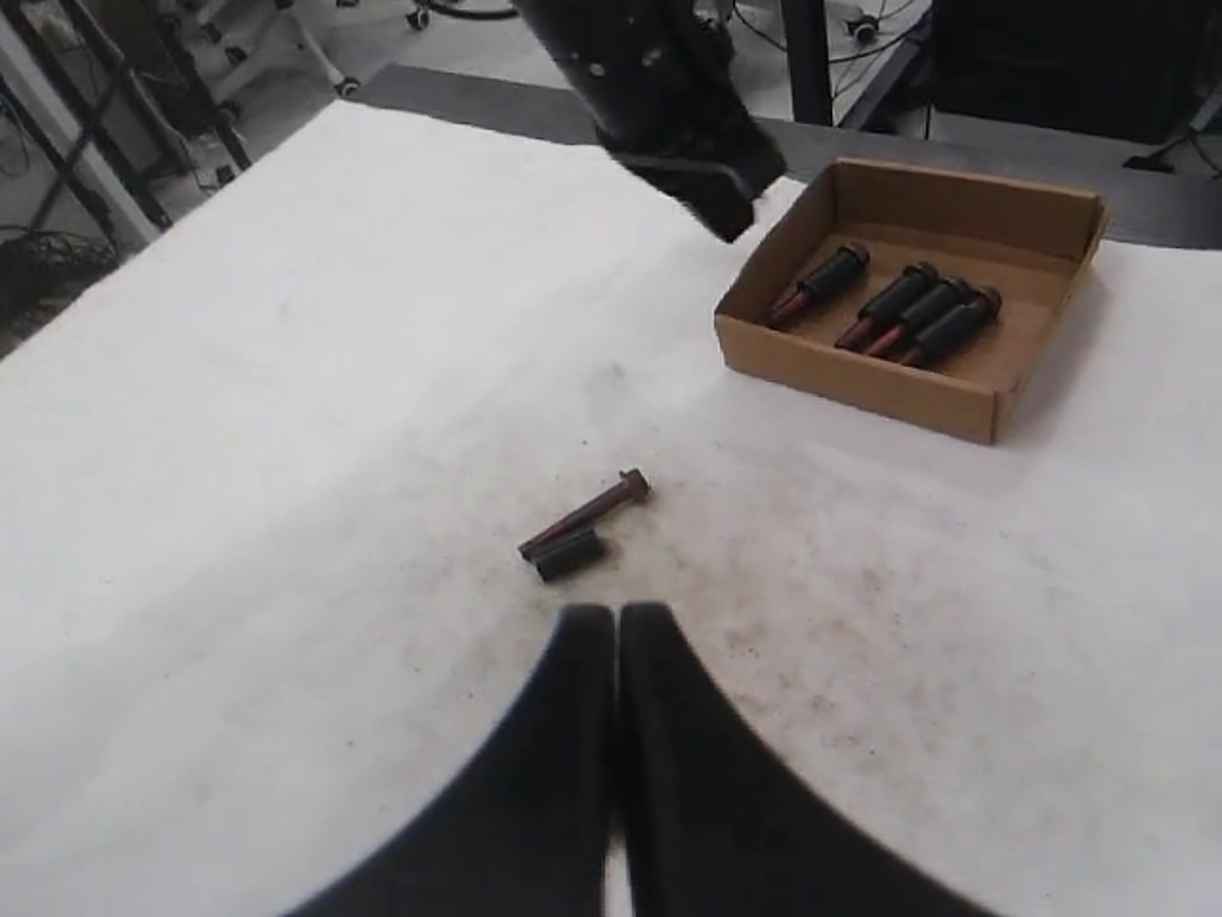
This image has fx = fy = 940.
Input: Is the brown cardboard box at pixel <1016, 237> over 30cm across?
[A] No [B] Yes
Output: A
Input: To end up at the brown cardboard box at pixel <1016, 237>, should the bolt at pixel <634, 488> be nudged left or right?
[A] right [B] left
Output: A
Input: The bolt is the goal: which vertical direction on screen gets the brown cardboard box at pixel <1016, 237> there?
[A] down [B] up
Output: A
